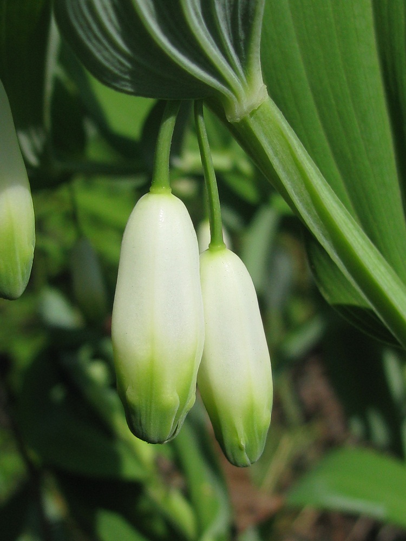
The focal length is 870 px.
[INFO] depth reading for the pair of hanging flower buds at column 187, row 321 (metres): 0.063
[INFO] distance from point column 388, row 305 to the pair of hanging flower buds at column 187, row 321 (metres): 0.016
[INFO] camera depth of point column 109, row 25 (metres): 0.061
